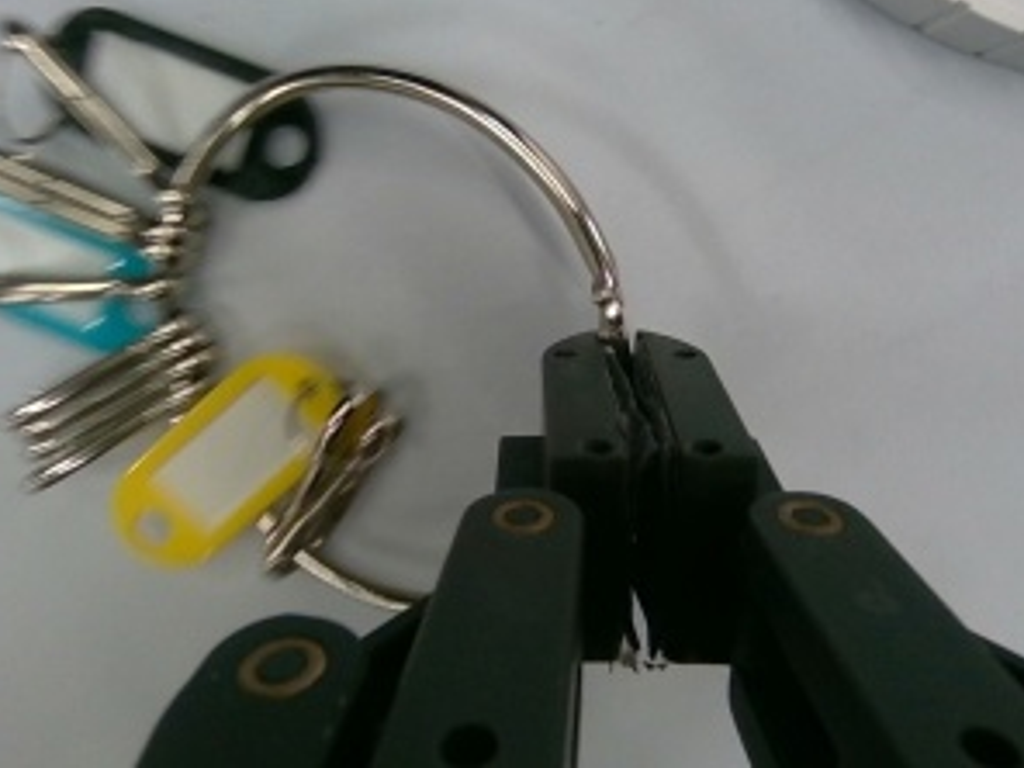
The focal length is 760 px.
Ignore everything else; how wide is the yellow tag? Tell me briefly. 0.021 metres or so.
Tell me the actual length of the yellow tag. Tell me briefly. Roughly 0.048 metres.
How far is the yellow tag from where the picture was taken? Tell me briefly. Estimated at 0.132 metres.
